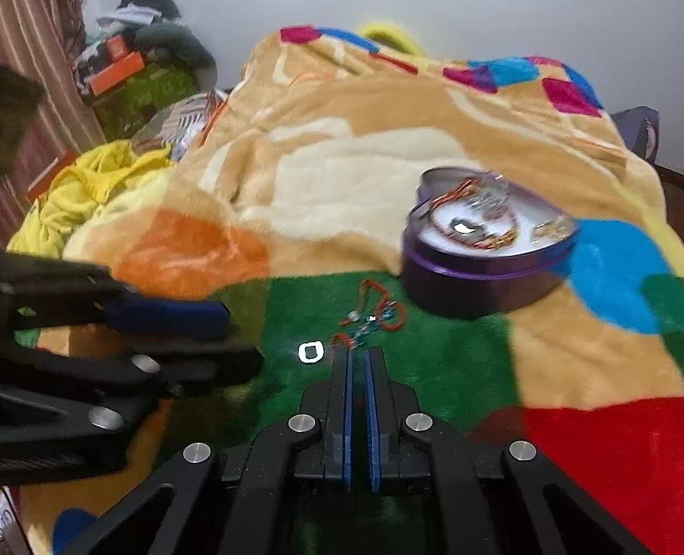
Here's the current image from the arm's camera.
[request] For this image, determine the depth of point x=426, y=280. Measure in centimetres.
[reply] About 14.8 cm.
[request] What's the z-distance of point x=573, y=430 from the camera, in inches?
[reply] About 4.0 in.
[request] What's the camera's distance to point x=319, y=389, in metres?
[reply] About 0.098 m.
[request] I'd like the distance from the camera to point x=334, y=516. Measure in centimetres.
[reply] About 9.7 cm.
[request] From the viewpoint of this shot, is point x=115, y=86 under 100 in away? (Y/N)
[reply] Y.
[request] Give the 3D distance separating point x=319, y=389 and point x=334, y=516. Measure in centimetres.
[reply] About 5.2 cm.
